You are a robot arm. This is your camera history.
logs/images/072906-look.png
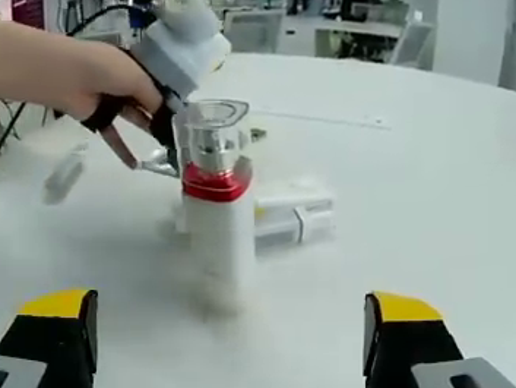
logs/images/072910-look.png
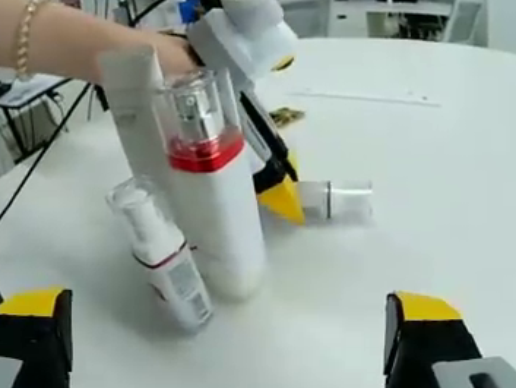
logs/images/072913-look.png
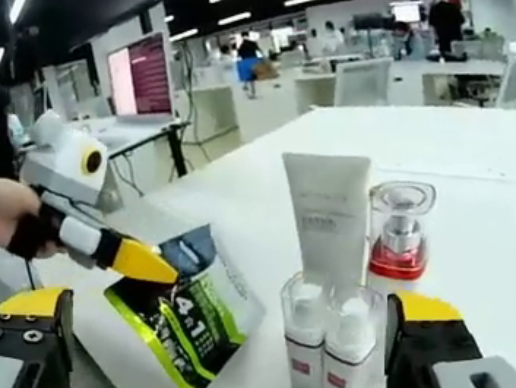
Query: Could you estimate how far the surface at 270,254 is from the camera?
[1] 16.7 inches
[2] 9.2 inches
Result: [1] 16.7 inches
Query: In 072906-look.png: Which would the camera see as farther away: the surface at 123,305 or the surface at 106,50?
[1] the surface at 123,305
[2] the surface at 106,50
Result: [1] the surface at 123,305
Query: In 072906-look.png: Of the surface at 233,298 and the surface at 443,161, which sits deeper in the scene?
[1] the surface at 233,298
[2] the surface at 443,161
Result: [2] the surface at 443,161
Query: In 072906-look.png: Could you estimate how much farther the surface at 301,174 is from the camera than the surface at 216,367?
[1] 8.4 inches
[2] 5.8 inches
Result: [1] 8.4 inches
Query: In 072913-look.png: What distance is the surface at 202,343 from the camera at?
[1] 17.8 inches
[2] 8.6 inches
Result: [2] 8.6 inches
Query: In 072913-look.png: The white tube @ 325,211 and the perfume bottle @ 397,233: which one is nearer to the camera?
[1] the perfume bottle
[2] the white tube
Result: [1] the perfume bottle
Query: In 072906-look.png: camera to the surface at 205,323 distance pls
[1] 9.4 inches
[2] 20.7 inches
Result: [1] 9.4 inches
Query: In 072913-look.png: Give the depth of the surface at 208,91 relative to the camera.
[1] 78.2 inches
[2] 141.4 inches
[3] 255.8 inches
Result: [2] 141.4 inches
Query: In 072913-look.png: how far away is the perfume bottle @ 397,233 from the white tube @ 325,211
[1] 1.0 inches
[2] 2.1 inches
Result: [2] 2.1 inches
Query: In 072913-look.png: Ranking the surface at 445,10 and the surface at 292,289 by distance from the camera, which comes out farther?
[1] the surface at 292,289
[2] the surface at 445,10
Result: [2] the surface at 445,10
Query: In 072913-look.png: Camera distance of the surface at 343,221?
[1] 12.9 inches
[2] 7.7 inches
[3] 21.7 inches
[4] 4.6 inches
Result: [2] 7.7 inches
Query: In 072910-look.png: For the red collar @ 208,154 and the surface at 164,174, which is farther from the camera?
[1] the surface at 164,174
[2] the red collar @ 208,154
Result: [1] the surface at 164,174
